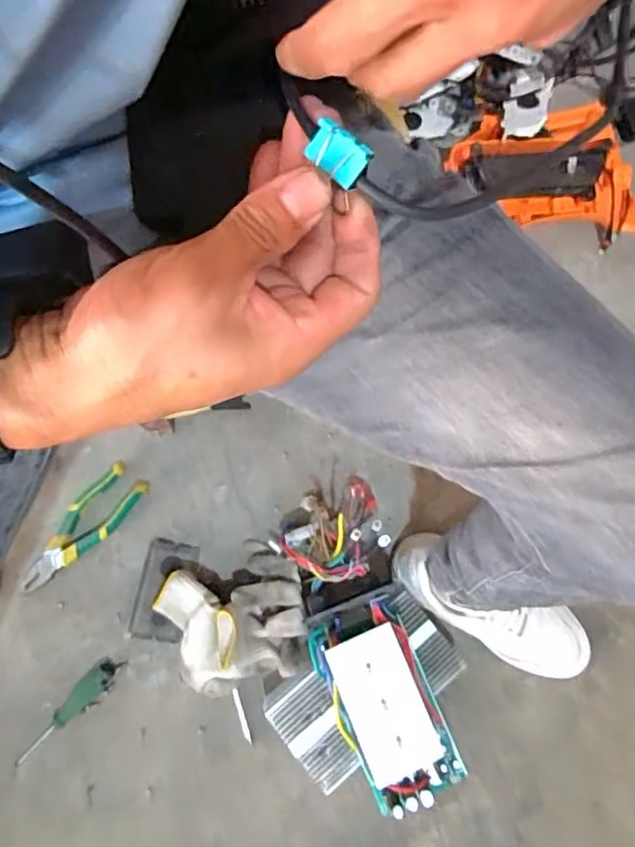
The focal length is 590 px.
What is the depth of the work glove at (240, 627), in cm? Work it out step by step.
Edges: (152, 609), (302, 609)
Physical size across the view ≈ 18.4 cm
Size in pixels = 302 - 152 = 150 px
Distance from the camera = focal length · physical size / size in pixels = 590 · 18.4 / 150 = 72.4 cm
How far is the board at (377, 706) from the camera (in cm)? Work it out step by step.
Edges: (349, 607), (425, 809)
Physical size across the view ≈ 24.0 cm
Size in pixels = √((425 - 349)² + (809 - 607)²) = 216 px
Distance from the camera = focal length · physical size / size in pixels = 590 · 24.0 / 216 = 65.6 cm
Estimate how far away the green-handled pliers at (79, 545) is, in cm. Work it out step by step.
Edges: (124, 470), (22, 590)
Physical size across the view ≈ 20.6 cm
Size in pixels = √((124 - 22)² + (590 - 470)²) = 157 px
Distance from the camera = focal length · physical size / size in pixels = 590 · 20.6 / 157 = 77.4 cm
